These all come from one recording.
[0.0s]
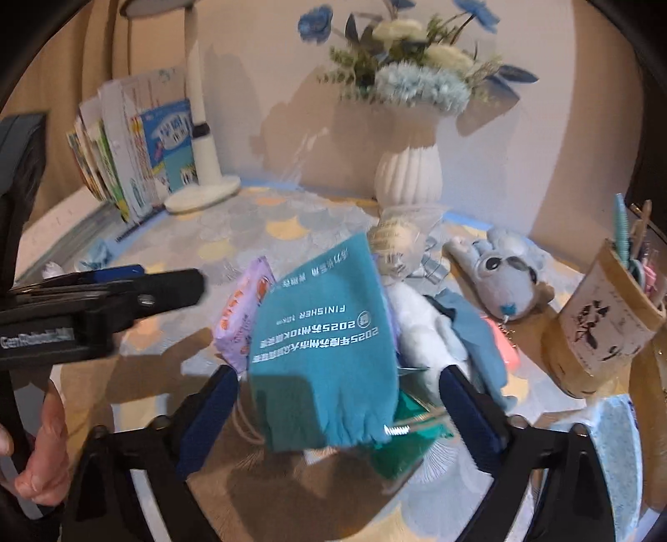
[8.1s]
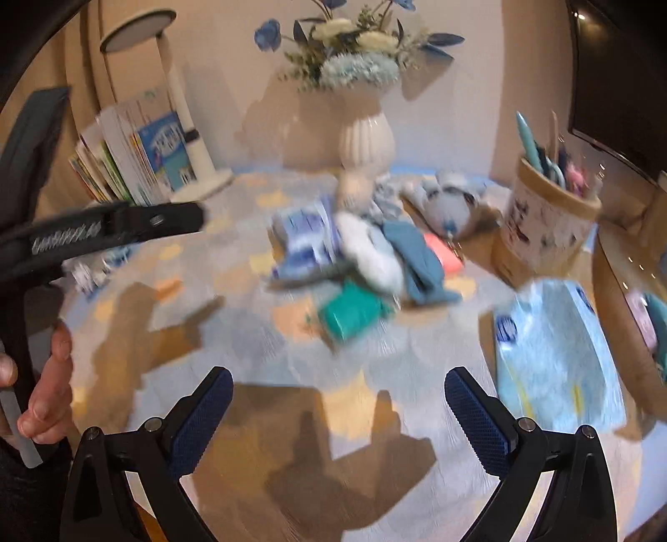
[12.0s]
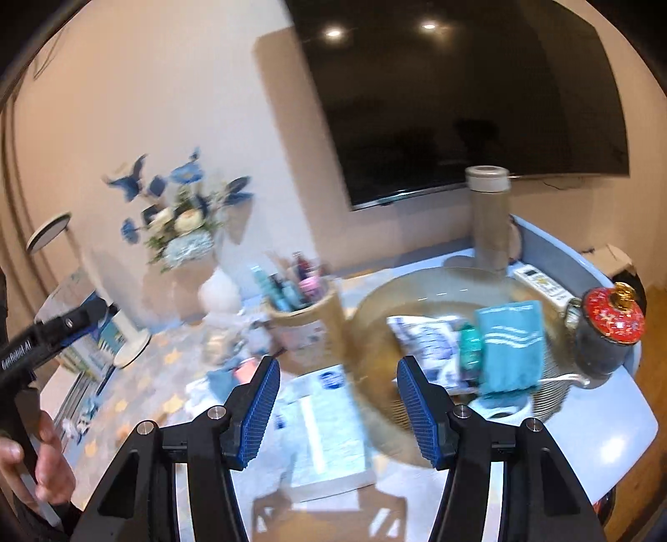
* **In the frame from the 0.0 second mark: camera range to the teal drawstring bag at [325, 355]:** 136 millimeters
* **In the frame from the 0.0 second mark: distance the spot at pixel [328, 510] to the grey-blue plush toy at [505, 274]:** 228 millimeters
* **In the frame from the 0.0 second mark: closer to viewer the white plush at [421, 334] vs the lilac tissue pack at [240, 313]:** the white plush
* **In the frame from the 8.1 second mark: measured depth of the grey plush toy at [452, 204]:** 246 millimeters
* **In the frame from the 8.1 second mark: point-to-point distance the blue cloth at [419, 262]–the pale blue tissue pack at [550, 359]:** 129 millimeters
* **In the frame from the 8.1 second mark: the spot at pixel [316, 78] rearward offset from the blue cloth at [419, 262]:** 102 millimeters
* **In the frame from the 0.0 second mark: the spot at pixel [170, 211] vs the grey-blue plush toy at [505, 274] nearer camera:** the grey-blue plush toy at [505, 274]
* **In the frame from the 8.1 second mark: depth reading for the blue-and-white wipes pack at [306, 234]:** 225 millimeters
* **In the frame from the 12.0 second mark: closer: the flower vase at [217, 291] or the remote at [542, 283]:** the remote
